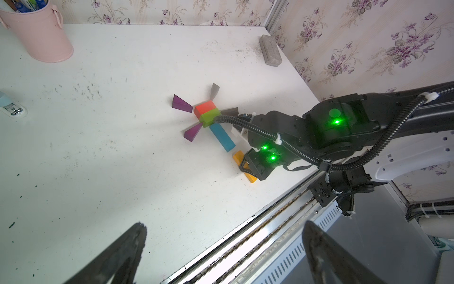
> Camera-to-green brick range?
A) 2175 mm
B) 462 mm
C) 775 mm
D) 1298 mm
B)
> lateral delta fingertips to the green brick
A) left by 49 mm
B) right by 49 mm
A)
